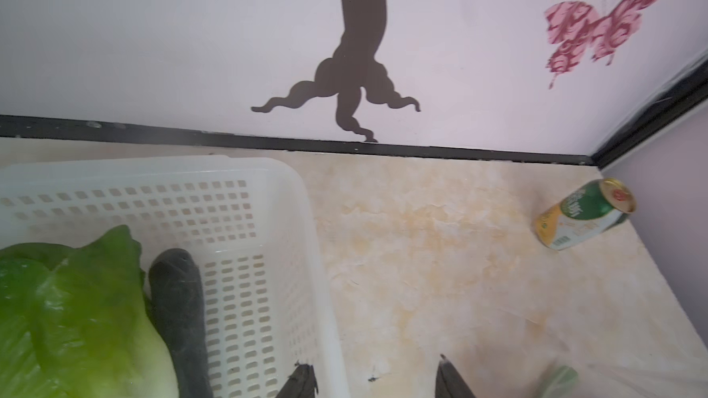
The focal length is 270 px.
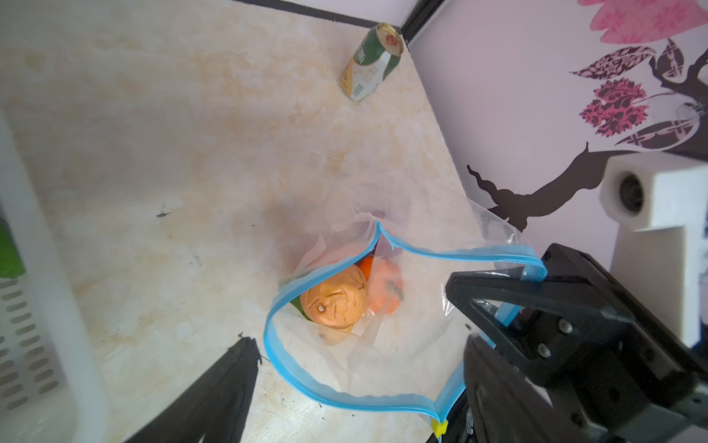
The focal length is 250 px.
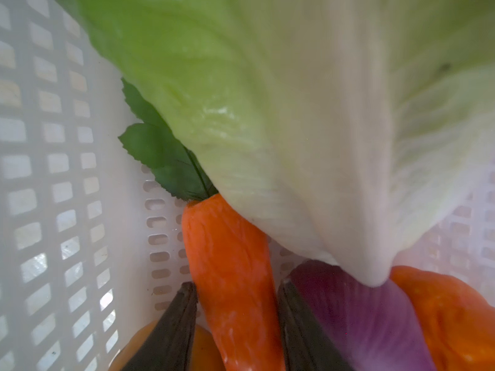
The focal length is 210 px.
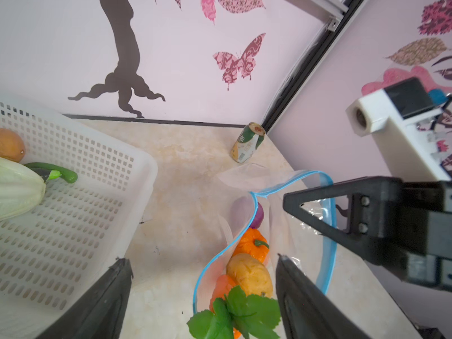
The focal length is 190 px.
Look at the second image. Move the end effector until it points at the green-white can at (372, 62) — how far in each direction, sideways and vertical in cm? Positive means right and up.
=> [3.0, 10.9]
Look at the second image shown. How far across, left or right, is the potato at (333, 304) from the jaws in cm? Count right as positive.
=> -2.4
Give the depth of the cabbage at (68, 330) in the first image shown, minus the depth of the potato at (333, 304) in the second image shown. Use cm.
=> -10.1
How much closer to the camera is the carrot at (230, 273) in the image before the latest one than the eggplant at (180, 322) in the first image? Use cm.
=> 15.1
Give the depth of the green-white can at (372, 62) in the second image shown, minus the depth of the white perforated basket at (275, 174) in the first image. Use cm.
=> 14.7
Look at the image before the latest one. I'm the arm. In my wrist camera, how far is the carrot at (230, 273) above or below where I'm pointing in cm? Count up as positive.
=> 2.0
